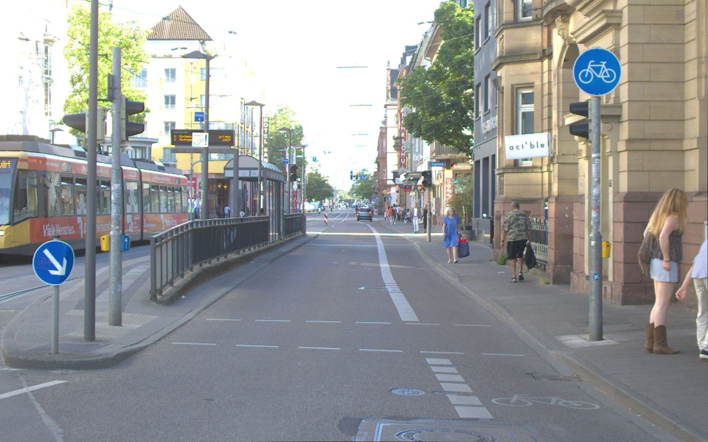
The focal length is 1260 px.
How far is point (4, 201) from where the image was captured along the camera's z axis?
33679 millimetres

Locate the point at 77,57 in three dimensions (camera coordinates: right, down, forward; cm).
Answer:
(-1671, -965, 7712)

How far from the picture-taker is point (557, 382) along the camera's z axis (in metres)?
12.2

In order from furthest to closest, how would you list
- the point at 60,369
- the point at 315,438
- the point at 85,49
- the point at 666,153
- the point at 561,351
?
1. the point at 85,49
2. the point at 666,153
3. the point at 561,351
4. the point at 60,369
5. the point at 315,438

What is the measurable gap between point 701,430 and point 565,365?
16.1 ft

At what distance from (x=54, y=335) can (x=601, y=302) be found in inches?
432

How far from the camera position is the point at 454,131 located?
61.3m

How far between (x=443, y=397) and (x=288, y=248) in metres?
35.4

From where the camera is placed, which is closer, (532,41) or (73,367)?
(73,367)

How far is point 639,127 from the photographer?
19.9 meters

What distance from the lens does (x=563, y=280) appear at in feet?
86.1

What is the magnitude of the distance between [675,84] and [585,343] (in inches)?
232

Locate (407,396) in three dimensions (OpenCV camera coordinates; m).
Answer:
(0.45, 1.46, 10.29)

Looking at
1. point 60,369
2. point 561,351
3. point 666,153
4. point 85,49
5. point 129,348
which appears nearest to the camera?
point 60,369

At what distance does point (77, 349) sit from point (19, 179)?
2236cm

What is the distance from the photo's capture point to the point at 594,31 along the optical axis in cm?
2361

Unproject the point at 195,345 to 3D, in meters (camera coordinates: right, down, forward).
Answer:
(-1.68, 1.38, 13.60)

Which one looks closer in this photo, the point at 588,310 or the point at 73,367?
the point at 73,367

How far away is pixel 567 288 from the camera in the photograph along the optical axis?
26288mm

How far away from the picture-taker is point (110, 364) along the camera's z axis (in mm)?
11279

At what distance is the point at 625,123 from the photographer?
20.5 meters

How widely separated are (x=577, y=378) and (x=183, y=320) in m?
6.25

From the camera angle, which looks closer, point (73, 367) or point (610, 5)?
point (73, 367)
